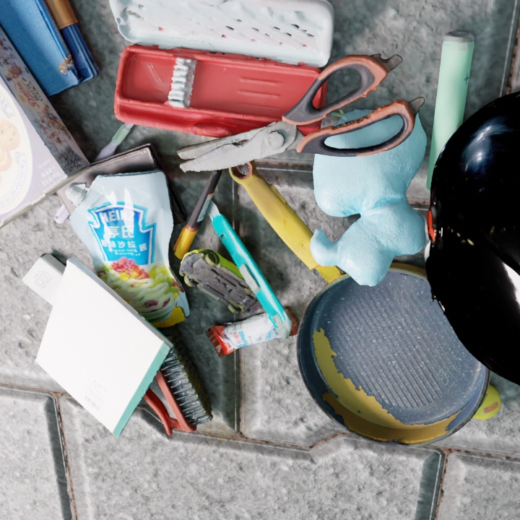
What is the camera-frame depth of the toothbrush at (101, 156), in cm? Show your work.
Edge pixels: (128, 123), (56, 222)
Real size across the view ≈ 13.1 cm
Size in the image = √((128 - 56)² + (222 - 123)²) = 122 px
Focal length ≈ 660 px
Depth = focal length · real size / size in the image = 660 · 13.1 / 122 = 70.9 cm
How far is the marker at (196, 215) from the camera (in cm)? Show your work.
Edge pixels: (216, 170), (178, 258)
Real size across the view ≈ 10.1 cm
Size in the image = √((216 - 178)² + (258 - 170)²) = 96 px
Depth = focal length · real size / size in the image = 660 · 10.1 / 96 = 69.4 cm
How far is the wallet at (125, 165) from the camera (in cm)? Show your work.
Edge pixels: (57, 193), (177, 193)
Real size across the view ≈ 12.9 cm
Size in the image = 177 - 57 = 120 px
Depth = focal length · real size / size in the image = 660 · 12.9 / 120 = 71.0 cm
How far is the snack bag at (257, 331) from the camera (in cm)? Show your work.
Edge pixels: (211, 343), (296, 318)
Real size across the view ≈ 10.1 cm
Size in the image = √((296 - 211)² + (343 - 318)²) = 89 px
Depth = focal length · real size / size in the image = 660 · 10.1 / 89 = 74.9 cm
